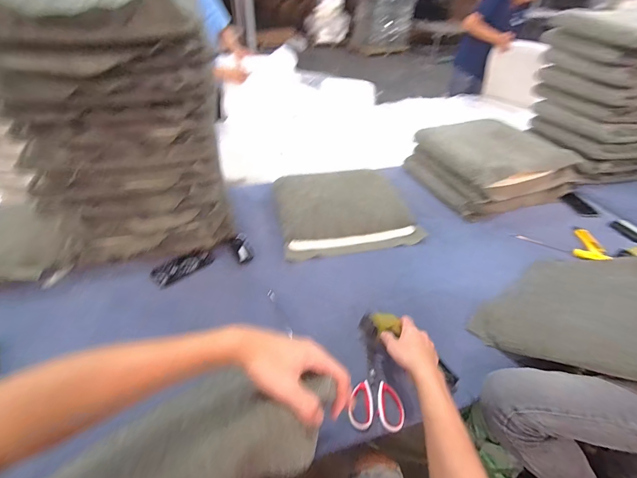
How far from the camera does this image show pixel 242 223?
1.038 meters

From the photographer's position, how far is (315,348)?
396 mm

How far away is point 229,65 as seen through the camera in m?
2.012

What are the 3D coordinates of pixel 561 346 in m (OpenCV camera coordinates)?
(0.482, 0.213, 0.647)

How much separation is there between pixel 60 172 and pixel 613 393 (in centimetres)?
119.2

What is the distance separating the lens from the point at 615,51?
117.1cm

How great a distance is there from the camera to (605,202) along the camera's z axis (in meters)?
1.261

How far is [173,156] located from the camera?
2.561ft

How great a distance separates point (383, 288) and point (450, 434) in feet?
1.438

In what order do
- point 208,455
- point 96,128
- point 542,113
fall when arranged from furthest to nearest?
point 542,113, point 96,128, point 208,455

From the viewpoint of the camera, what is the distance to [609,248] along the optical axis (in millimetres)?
1023

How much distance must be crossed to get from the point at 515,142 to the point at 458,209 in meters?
0.328

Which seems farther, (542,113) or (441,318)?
(542,113)

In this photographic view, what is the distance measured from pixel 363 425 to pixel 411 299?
0.349m

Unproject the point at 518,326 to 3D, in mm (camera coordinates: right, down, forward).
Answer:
(440, 193, 715)

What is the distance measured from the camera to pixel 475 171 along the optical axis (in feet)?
3.627

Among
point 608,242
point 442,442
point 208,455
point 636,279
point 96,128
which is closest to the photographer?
point 208,455

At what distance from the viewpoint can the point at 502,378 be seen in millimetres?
654

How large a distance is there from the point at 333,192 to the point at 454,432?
2.740 ft

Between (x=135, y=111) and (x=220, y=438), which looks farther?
(x=135, y=111)

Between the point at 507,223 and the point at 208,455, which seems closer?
the point at 208,455

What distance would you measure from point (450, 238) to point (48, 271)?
1.149m

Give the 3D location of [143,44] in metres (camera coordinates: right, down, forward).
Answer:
(-0.331, -0.366, 0.614)
